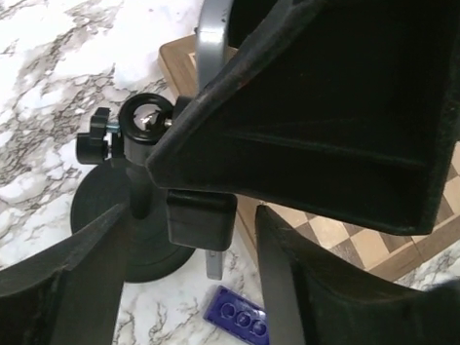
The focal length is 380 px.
how far from the phone at column 211, row 36 are the gripper tips right now
Round it.
8 centimetres
